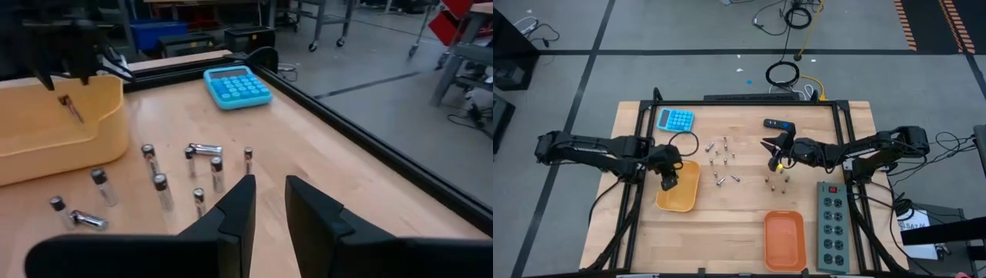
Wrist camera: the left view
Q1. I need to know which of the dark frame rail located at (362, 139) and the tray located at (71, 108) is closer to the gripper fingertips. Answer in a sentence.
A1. Closer one's the dark frame rail.

